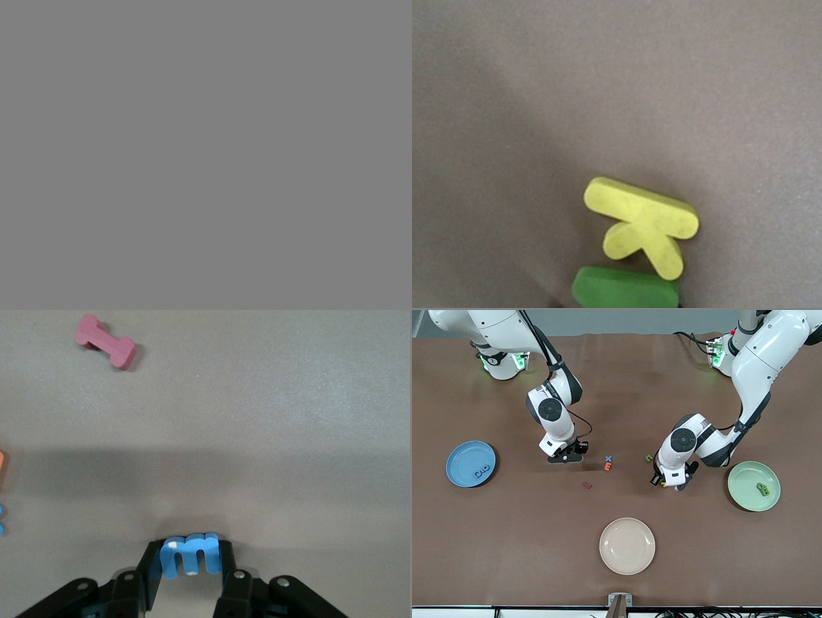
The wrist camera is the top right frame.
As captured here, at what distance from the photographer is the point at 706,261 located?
15.1 cm

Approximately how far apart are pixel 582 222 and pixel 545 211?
0.46 inches

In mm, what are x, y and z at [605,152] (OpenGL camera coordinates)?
(-3, 0, -145)

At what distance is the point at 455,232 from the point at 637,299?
2.32 inches

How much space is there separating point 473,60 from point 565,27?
0.090 feet

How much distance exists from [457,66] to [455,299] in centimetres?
7.2

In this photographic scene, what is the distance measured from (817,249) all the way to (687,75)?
67 millimetres

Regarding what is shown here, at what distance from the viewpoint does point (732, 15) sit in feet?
0.448

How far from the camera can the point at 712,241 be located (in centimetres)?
14.9

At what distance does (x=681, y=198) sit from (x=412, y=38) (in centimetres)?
8.8

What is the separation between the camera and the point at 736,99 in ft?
0.462

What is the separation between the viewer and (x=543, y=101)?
143 mm

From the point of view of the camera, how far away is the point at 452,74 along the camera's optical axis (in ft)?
0.469

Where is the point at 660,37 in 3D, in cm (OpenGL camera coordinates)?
(1.2, 3.2, -13.8)

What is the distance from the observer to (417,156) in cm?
14.8

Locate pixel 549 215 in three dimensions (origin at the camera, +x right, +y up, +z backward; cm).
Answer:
(-2.0, -1.9, -15.0)

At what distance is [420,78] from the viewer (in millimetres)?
144

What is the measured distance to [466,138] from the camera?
146 mm
